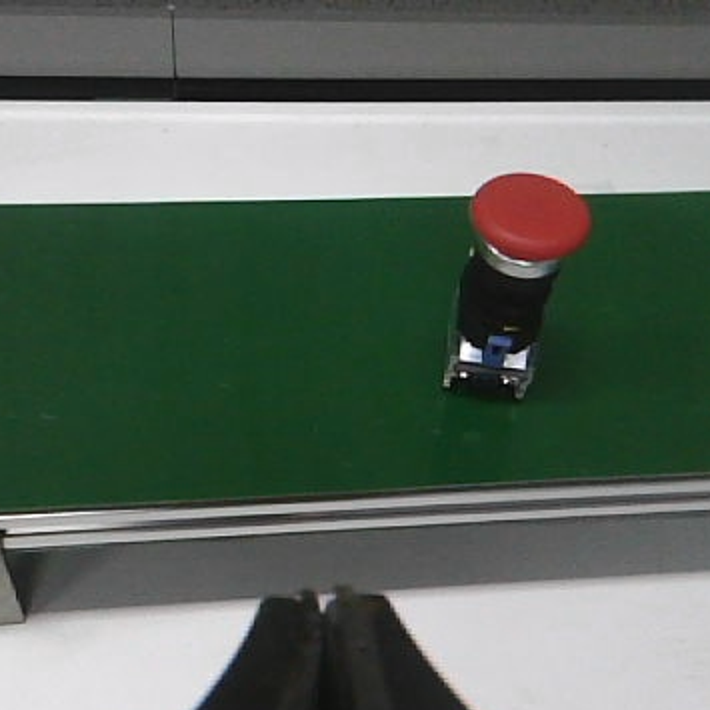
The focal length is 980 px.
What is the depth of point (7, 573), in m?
0.336
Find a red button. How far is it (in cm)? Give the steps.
Pixel: (527, 215)
Opposite edges: (473, 216), (589, 216)
Span in pixels = 589 - 473 = 116 px
True span: about 3.5 cm
Distance from the camera = focal length * true span / span in pixels = 980 * 3.5 / 116 = 29.6 cm
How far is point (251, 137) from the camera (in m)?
0.546
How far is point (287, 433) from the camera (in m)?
0.340
